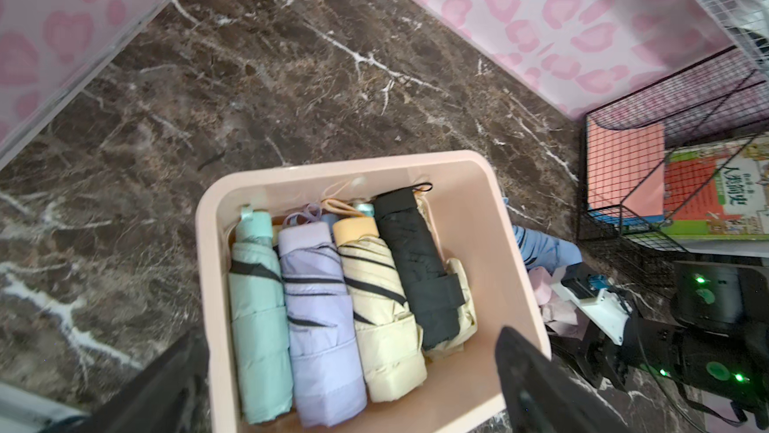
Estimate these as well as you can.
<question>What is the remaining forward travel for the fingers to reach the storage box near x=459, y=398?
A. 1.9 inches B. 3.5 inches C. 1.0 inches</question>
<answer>B. 3.5 inches</answer>
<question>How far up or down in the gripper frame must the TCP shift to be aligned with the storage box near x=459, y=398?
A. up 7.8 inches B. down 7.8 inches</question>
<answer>B. down 7.8 inches</answer>
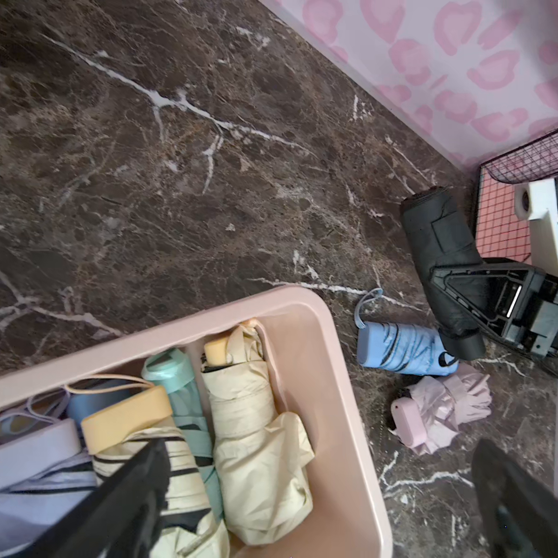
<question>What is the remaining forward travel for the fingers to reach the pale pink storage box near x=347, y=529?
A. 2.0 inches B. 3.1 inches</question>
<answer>B. 3.1 inches</answer>
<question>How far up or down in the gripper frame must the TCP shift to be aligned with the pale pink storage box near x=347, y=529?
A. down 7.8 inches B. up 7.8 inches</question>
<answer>A. down 7.8 inches</answer>
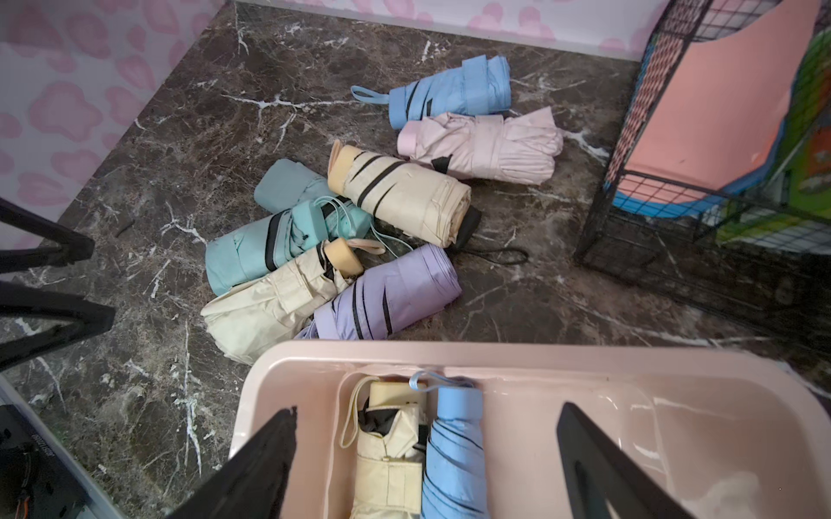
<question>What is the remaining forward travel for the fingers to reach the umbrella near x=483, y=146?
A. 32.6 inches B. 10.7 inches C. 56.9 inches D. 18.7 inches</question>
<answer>B. 10.7 inches</answer>
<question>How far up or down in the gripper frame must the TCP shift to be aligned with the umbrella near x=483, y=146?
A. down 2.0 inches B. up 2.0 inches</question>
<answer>B. up 2.0 inches</answer>
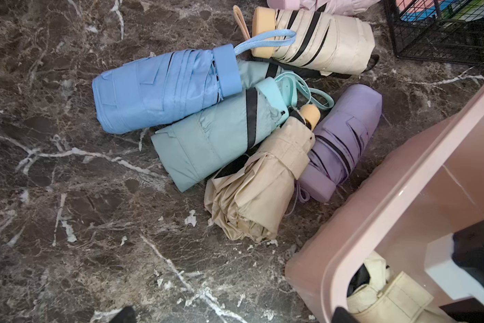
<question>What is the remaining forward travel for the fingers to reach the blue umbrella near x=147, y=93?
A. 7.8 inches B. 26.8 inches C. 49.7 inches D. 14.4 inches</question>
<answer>A. 7.8 inches</answer>
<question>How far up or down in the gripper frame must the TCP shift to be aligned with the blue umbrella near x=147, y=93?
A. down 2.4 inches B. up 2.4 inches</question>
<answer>B. up 2.4 inches</answer>
